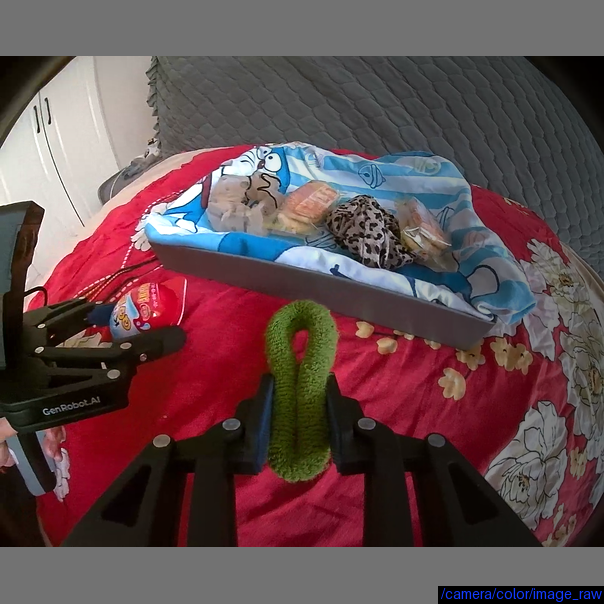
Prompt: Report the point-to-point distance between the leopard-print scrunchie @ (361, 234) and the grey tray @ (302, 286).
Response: Straight line: 6cm.

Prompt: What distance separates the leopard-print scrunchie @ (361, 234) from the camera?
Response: The camera is 15cm from the leopard-print scrunchie @ (361, 234).

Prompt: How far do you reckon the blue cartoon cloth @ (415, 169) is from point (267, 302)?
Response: Around 24cm.

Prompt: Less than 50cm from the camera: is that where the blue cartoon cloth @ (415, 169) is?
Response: yes

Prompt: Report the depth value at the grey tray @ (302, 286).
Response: It's roughly 15cm from the lens.

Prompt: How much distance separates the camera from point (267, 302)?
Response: I'd say 17cm.

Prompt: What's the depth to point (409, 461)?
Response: Approximately 6cm.

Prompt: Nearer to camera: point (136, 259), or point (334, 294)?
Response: Pretty sure it's point (334, 294).

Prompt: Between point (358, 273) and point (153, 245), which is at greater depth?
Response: That's point (153, 245).

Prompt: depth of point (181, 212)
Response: Point (181, 212) sits about 21cm away.

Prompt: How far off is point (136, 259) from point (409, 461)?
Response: Close to 31cm.

